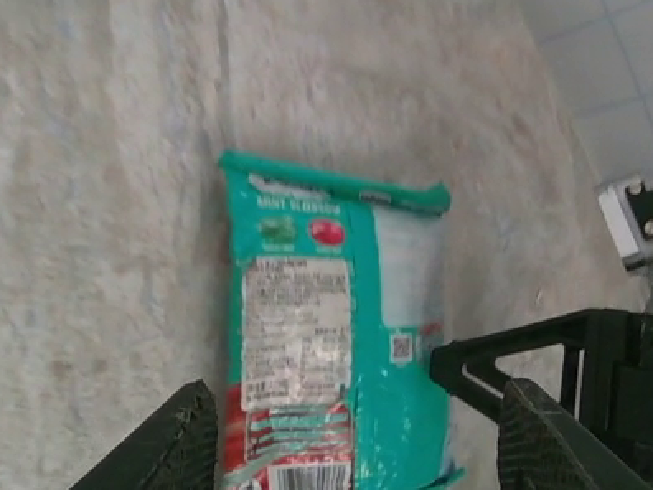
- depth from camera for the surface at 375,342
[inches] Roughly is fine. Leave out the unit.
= 11
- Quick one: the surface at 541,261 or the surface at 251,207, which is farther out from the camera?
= surface at 541,261
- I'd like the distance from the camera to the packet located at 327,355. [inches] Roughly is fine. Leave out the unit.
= 11
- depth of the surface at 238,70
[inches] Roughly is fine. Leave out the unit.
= 11
